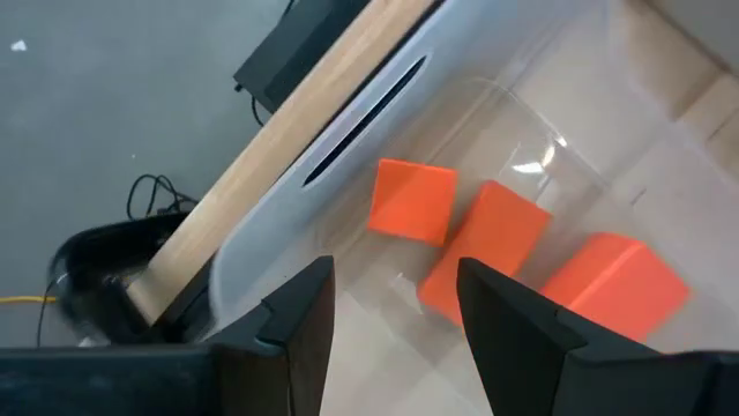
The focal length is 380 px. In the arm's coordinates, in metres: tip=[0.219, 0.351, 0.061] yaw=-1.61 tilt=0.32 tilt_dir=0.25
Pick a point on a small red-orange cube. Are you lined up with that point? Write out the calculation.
Small red-orange cube: at (413, 186)
Where the gripper would land: (407, 245)
Gap right in the image ~ 0.002 m
Gap up in the image ~ 0.027 m
Image right, in the arm's axes = (cos(yaw), sin(yaw)) = (cos(-1.61), sin(-1.61)) = (-0.039, -0.999)
Image up, in the arm's axes = (-sin(yaw), cos(yaw)) = (0.999, -0.039)
Move = gap right * image right + gap up * image up = 0.002 * (-0.039, -0.999) + 0.027 * (0.999, -0.039) = (0.027, -0.003) m
Goal = tip + move = (0.219, 0.351) + (0.027, -0.003) = (0.246, 0.348) m
Distance to move = sqrt(0.027**2 + (-0.003)**2) = 0.027 m
Lined up (within 0.02 m)? 0.027 >= 0.02, so no
